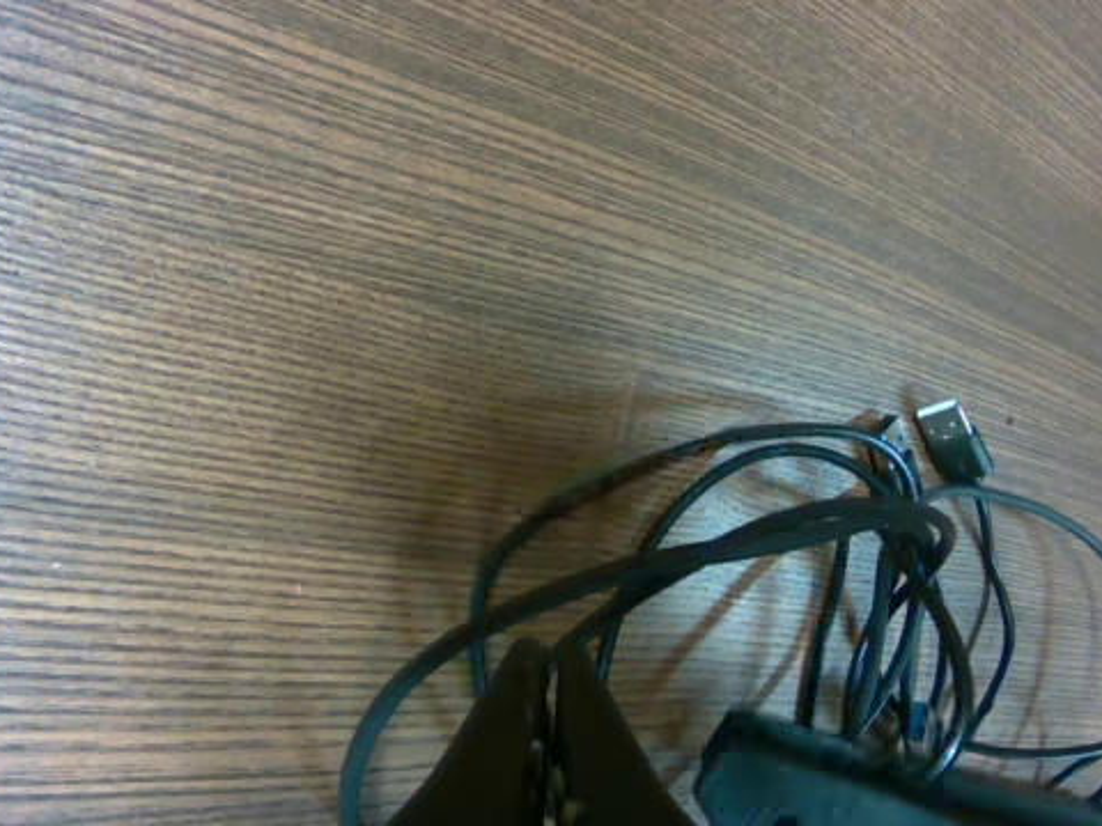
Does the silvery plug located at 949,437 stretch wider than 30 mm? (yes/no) No
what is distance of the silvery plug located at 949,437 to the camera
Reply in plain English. The distance from the camera to the silvery plug located at 949,437 is 0.233 m.
